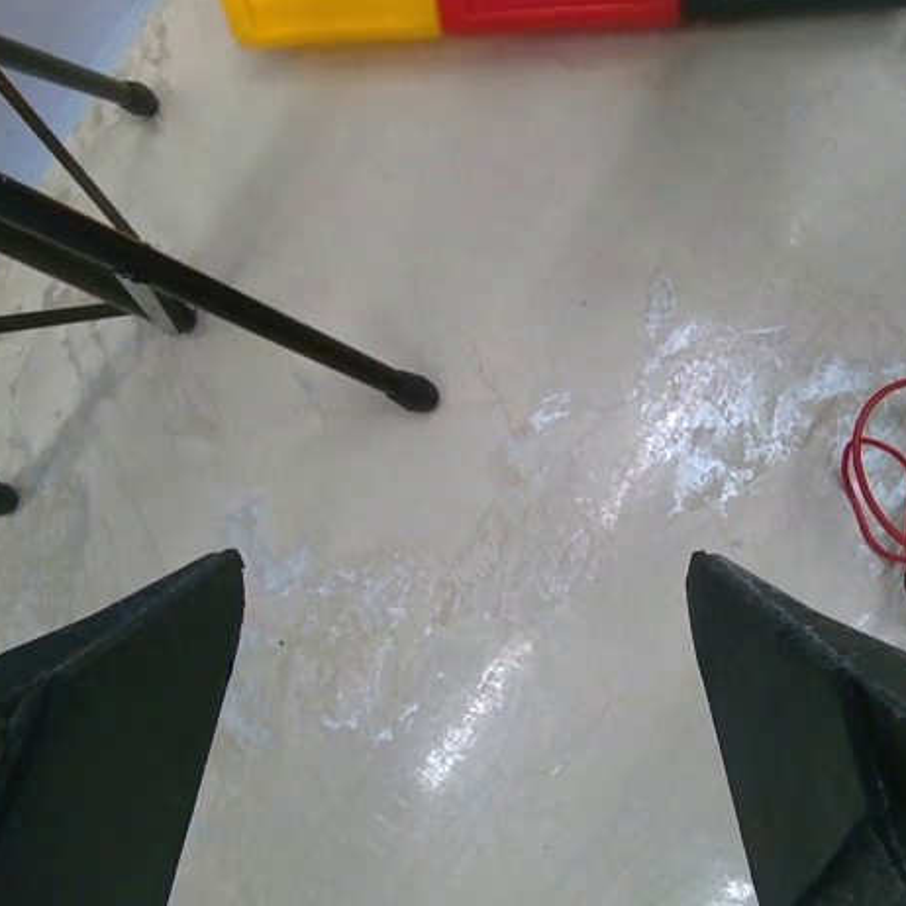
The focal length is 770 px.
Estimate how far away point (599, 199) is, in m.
0.390
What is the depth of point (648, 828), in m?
0.339
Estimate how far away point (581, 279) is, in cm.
38.5
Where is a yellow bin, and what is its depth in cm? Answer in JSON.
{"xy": [281, 4], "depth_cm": 40.9}
